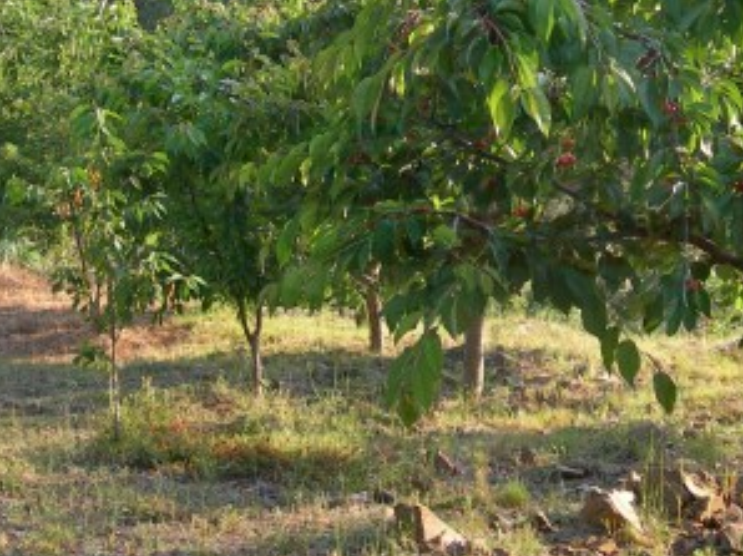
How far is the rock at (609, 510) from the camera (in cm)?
691.4
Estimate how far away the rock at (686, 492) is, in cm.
722.3
